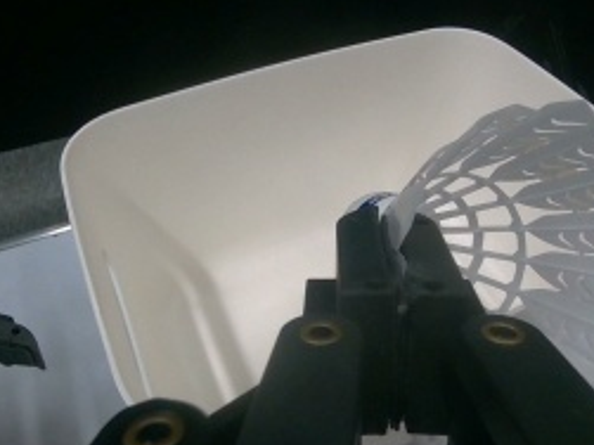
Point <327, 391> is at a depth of 61 mm.
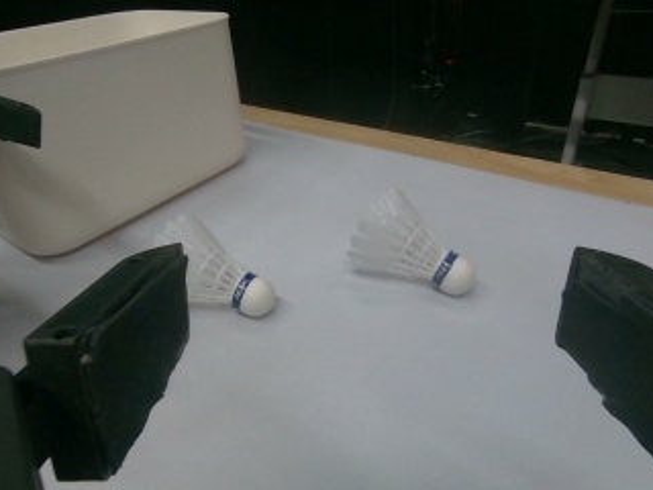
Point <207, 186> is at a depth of 453 mm.
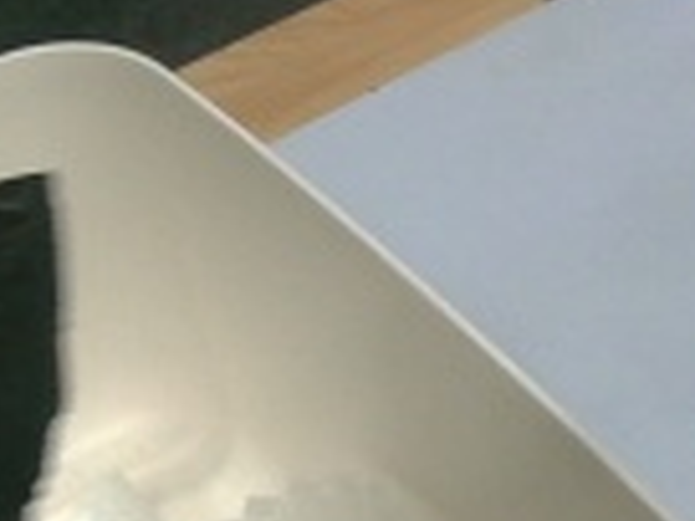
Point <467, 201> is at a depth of 449 mm.
